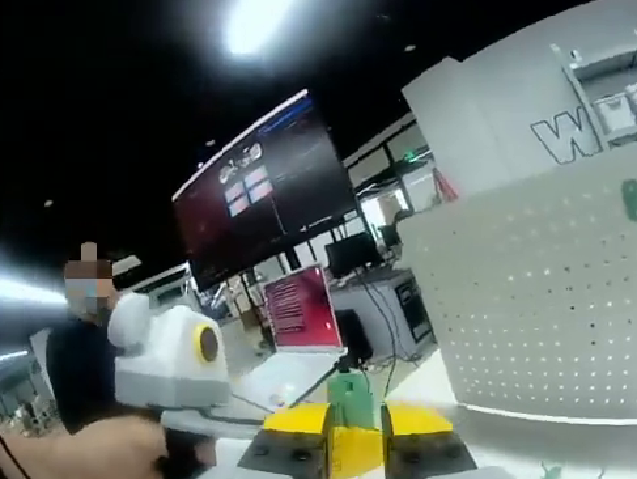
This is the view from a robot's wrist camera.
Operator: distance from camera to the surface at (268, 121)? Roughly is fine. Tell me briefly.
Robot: 68 centimetres, roughly.
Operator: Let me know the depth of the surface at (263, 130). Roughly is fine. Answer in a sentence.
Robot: It's about 69 centimetres away.
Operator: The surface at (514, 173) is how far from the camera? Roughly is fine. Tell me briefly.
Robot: Roughly 215 centimetres.
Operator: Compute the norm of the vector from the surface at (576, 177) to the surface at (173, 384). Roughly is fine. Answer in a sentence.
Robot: That's roughly 38 centimetres.
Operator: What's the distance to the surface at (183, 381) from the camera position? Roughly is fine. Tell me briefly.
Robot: Looks like 13 centimetres.
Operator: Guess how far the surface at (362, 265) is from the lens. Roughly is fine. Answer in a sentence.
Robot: That's 321 centimetres.
